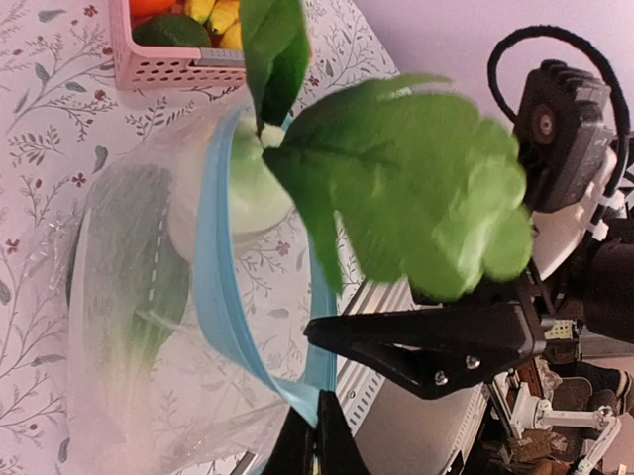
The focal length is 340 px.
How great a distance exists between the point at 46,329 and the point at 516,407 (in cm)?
112.0

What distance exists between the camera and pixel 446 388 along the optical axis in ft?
0.440

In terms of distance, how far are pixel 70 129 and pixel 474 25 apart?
0.692 meters

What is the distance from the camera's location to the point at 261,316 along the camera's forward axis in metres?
0.349

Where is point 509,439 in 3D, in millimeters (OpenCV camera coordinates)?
(642, 678, 837)

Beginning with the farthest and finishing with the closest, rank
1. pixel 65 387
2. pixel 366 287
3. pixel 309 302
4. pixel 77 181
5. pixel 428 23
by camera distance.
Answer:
pixel 428 23 > pixel 366 287 > pixel 309 302 > pixel 77 181 > pixel 65 387

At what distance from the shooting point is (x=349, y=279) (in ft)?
1.451

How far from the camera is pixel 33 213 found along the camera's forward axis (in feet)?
0.703

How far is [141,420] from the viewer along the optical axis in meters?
0.246

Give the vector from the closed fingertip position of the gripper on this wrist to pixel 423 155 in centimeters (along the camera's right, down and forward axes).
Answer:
(3.7, -7.8, 1.5)

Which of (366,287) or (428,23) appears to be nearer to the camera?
(366,287)

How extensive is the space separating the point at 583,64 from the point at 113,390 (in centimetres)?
89.2

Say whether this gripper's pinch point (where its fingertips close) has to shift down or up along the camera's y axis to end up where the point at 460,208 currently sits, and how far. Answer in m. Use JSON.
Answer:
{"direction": "up", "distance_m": 0.060}

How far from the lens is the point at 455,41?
57.9 centimetres

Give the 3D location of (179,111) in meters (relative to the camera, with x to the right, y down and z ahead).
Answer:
(-0.139, -0.126, 0.317)

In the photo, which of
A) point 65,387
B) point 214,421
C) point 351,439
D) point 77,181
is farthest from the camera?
point 214,421

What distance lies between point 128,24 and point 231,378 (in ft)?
1.084

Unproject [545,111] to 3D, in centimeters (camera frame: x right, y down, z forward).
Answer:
(8.7, -4.6, 10.2)

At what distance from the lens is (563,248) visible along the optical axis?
0.144m

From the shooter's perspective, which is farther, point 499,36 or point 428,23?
point 428,23

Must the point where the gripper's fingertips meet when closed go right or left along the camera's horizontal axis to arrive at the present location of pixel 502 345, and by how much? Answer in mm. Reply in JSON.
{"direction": "right", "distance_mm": 68}

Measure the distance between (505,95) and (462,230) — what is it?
697mm

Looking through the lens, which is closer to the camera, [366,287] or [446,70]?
[366,287]

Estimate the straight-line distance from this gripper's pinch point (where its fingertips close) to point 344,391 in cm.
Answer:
35.0

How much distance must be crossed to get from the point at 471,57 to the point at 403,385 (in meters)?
0.686

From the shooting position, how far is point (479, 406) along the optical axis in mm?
688

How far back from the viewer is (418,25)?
592mm
